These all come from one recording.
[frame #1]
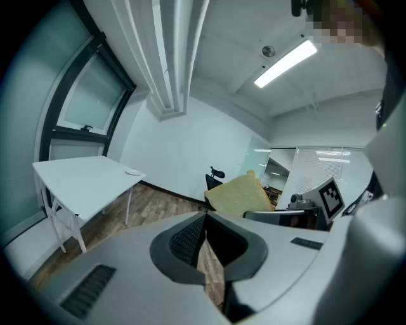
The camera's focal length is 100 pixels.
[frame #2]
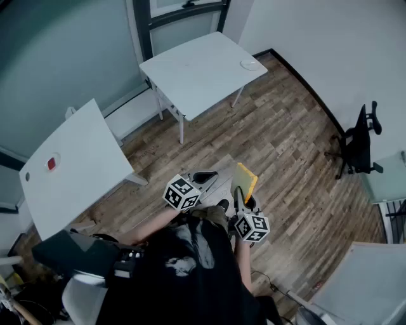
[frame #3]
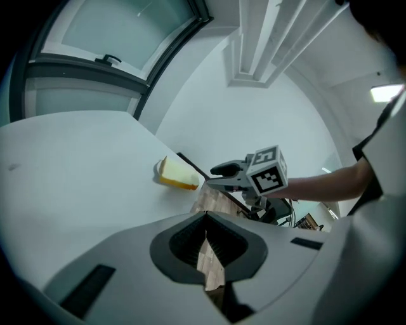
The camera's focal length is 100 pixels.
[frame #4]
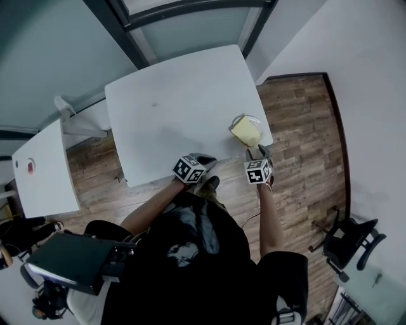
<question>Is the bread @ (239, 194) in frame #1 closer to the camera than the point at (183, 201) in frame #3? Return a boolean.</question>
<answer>True</answer>
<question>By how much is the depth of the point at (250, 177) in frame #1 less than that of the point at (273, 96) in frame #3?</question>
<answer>1.00 m</answer>
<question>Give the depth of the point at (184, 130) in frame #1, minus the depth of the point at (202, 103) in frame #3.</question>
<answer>1.05 m</answer>
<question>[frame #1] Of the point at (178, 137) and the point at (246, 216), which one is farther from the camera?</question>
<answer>The point at (178, 137)</answer>
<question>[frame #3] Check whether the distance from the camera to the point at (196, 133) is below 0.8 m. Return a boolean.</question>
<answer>False</answer>
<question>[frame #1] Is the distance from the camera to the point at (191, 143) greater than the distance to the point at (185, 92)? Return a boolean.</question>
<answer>True</answer>
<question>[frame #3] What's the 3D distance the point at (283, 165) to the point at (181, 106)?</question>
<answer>0.92 m</answer>
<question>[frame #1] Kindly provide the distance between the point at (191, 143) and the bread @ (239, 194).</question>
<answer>2.21 m</answer>
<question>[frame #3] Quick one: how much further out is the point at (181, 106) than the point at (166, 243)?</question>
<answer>0.76 m</answer>
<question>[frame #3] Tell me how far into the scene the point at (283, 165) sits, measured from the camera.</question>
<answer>0.15 m</answer>
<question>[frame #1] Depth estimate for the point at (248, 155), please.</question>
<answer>2.61 m</answer>
